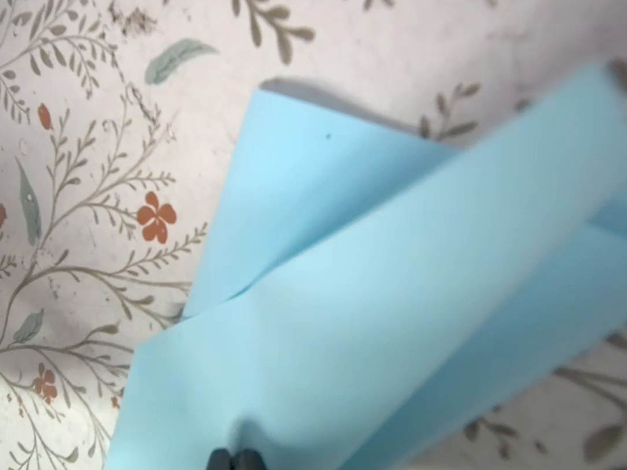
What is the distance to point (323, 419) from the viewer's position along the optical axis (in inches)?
3.18

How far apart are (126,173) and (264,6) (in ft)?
0.185

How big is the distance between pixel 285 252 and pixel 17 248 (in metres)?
0.121

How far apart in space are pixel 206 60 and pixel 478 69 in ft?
0.192

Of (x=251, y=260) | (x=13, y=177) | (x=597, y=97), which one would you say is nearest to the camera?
(x=597, y=97)

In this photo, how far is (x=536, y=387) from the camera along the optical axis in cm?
7.1

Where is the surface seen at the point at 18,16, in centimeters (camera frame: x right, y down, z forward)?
(-10.6, -7.4, 12.5)

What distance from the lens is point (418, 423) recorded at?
0.077 m

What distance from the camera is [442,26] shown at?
73 millimetres

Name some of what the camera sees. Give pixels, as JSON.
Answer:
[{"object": "paper plane", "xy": [346, 335]}]

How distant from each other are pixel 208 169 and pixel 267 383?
0.050 meters

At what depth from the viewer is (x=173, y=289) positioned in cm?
10.2

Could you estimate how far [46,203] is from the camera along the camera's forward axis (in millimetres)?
125

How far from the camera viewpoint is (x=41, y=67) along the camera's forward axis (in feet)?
0.396

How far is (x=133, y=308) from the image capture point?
0.109 metres

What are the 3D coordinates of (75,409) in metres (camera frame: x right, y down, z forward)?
(-0.086, 0.060, 0.125)

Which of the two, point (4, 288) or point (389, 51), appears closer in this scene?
point (389, 51)

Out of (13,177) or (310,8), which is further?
(13,177)
